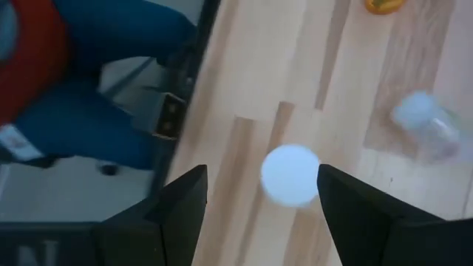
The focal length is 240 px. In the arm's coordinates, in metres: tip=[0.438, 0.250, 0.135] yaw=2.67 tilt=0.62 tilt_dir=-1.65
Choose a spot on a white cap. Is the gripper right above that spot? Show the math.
White cap: pixel (290, 175)
Going straight down, the gripper lands at: (277, 179)
Offset right in the image ≈ 0.010 m
Offset up in the image ≈ 0.003 m
Image right, in the arm's axes = (cos(yaw), sin(yaw)) = (cos(2.67), sin(2.67)) = (-0.891, 0.454)
Image up, in the arm's axes = (-sin(yaw), cos(yaw)) = (-0.454, -0.891)
Move = offset right × image right + offset up × image up = 0.010 × (-0.891, 0.454) + 0.003 × (-0.454, -0.891) = (-0.010, 0.002) m
New position = tip + move = (0.438, 0.250) + (-0.010, 0.002) = (0.428, 0.252) m
Length of the move = √((-0.010)² + 0.002²) = 0.010 m
Lined up (within 0.02 m)? 0.010 < 0.02, so yes
